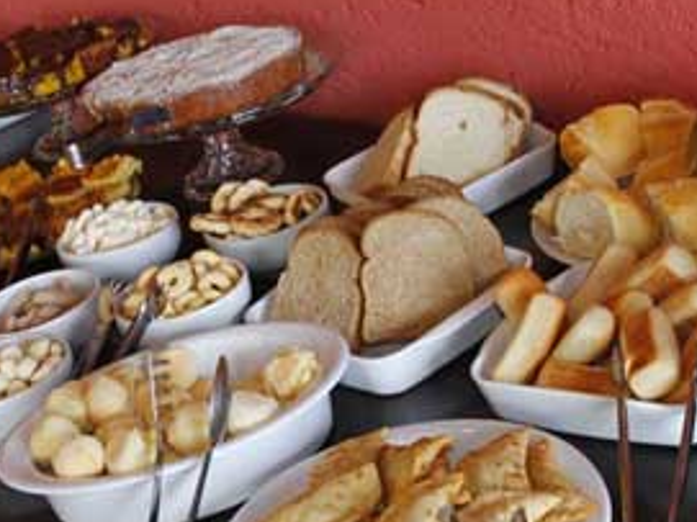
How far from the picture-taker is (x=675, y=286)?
0.97 m

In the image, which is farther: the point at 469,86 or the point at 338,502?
the point at 469,86

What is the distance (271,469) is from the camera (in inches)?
37.2

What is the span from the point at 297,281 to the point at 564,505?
411 mm

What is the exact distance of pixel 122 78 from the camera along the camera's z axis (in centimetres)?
157

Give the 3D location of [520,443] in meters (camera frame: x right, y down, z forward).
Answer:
(0.11, 0.12, 0.82)

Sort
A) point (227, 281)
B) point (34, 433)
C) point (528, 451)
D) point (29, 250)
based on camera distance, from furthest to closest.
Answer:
point (29, 250) → point (227, 281) → point (34, 433) → point (528, 451)

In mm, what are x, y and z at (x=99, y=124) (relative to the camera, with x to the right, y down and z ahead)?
(-308, -169, 1527)

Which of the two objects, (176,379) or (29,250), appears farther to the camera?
(29,250)

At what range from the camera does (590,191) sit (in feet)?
3.63

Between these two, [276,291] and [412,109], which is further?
[412,109]

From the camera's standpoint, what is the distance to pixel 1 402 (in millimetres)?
1068

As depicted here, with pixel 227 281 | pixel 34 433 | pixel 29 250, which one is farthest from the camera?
pixel 29 250

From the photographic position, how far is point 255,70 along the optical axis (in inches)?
56.0

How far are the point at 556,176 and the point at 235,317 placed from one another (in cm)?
42

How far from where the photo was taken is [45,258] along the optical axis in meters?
1.49

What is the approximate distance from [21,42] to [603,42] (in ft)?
3.06

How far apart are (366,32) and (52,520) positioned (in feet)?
2.79

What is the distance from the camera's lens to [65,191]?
1553mm

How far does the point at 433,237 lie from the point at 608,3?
1.33ft

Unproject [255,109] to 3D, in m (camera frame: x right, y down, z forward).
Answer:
(-0.11, -0.17, 1.41)

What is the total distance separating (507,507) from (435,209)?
1.33ft

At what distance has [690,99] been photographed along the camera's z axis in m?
1.29
